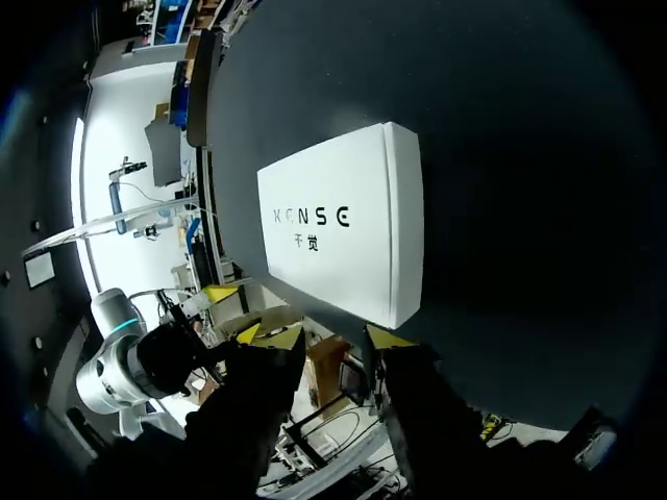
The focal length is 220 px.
The range from the camera to point x=283, y=167 is 189 millimetres.
The range from the camera to point x=353, y=358 is 996 millimetres.
The range from the camera to point x=325, y=155 is 142 millimetres.
The range from the camera to point x=205, y=205 is 1171 millimetres.
The range from the camera to point x=317, y=365 is 1106 millimetres.
The range from the camera to point x=323, y=118 is 200 millimetres.
The distance from the camera to point x=327, y=297 is 181 millimetres.
